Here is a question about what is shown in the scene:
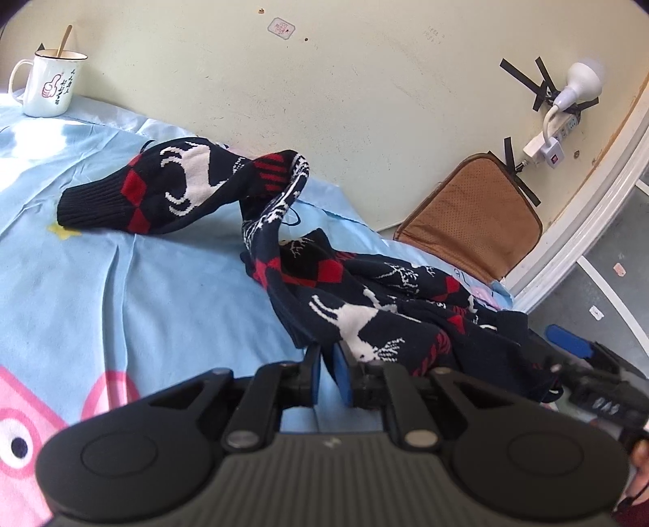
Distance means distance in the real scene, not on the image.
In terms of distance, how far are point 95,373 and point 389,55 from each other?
1.579ft

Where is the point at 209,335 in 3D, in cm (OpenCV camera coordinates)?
(-7.6, 3.6, 17.7)

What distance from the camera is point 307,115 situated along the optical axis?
0.39 meters

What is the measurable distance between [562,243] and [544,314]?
0.622ft

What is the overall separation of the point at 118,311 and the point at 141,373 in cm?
4.2

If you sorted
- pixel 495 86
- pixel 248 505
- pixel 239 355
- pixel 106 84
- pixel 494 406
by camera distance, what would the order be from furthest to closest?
pixel 495 86 > pixel 106 84 > pixel 239 355 > pixel 494 406 > pixel 248 505

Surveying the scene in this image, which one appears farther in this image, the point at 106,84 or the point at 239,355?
the point at 106,84

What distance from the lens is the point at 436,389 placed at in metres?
0.09

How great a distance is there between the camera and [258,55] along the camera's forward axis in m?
0.32

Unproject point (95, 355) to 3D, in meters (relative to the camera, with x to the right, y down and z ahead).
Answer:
(-0.124, 0.040, 0.119)

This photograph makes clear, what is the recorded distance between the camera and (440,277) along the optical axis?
32.5 centimetres

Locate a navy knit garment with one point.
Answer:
(357, 300)

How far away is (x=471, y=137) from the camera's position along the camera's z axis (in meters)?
0.45

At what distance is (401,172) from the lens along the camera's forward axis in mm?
481

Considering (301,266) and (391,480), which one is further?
(301,266)

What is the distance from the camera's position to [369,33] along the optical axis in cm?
31.7

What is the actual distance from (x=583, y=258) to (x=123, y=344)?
833mm

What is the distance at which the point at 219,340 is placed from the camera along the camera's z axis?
0.18 metres
